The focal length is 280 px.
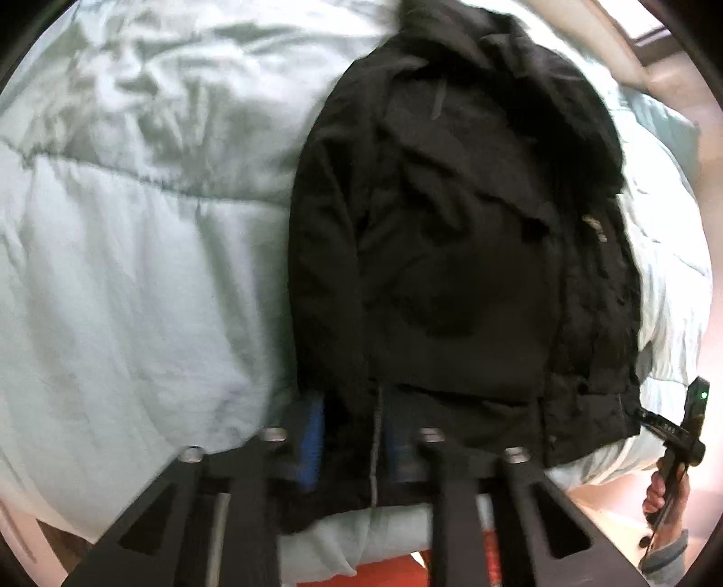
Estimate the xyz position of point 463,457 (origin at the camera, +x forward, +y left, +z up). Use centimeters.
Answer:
(6.8, -3.0, -4.4)

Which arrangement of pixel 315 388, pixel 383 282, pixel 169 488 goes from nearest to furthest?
pixel 169 488 < pixel 315 388 < pixel 383 282

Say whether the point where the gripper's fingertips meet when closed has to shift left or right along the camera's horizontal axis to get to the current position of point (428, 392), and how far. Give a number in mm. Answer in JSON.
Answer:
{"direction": "right", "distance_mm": 40}

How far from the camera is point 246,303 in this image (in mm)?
136

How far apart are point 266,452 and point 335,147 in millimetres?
134

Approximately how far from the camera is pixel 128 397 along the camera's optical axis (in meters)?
0.103

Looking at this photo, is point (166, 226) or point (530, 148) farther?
point (530, 148)

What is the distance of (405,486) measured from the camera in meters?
0.065

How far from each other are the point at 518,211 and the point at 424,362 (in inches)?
5.33

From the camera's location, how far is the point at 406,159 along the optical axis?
0.151m

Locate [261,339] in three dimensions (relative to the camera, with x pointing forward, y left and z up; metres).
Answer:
(0.137, 0.051, -0.018)

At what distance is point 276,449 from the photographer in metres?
0.071

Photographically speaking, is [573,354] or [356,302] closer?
[356,302]

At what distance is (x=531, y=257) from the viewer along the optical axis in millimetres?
176

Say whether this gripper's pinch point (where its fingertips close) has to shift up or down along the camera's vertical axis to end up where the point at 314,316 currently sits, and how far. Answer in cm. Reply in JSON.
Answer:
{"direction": "up", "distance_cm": 3.0}

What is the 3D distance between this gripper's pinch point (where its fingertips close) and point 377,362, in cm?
1.9

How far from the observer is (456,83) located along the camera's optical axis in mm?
179

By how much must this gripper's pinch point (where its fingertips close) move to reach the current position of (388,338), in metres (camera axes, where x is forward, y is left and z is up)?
(0.019, -0.016, 0.016)

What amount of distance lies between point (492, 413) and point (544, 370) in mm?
65

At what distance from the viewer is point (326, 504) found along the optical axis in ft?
0.369

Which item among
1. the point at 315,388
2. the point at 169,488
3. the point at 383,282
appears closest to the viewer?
the point at 169,488

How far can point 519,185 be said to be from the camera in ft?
0.595

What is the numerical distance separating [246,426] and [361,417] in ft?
0.207

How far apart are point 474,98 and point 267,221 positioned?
213 mm

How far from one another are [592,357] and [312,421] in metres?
0.275

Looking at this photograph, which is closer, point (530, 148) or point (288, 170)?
point (288, 170)

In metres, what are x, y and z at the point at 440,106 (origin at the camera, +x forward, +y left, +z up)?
(0.169, -0.064, 0.155)
